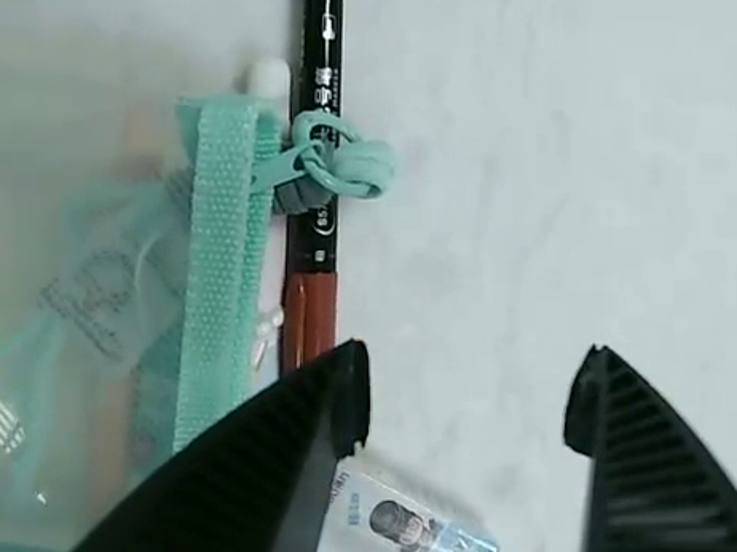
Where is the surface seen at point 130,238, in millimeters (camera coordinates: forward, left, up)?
(188, 61, 10)

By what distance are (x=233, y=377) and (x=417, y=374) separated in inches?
2.43

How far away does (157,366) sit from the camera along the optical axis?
19.1 centimetres

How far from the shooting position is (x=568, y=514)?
0.199 metres

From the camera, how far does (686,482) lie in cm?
9.4

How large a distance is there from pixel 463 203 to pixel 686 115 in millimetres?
65

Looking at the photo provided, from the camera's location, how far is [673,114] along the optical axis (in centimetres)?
19.1

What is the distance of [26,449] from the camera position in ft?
0.627

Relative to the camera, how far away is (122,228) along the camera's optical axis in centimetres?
18.7

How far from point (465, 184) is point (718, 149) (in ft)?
0.231

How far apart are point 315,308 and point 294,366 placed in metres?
0.016

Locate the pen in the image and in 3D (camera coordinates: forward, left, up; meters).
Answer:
(318,61), at (0.180, 0.012, 0.053)

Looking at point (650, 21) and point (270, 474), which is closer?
point (270, 474)

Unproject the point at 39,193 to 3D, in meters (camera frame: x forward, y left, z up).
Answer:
(0.186, 0.082, 0.021)

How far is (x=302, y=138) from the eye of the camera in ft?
0.534

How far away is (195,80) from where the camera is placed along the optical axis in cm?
18.5

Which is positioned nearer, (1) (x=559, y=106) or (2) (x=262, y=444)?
(2) (x=262, y=444)
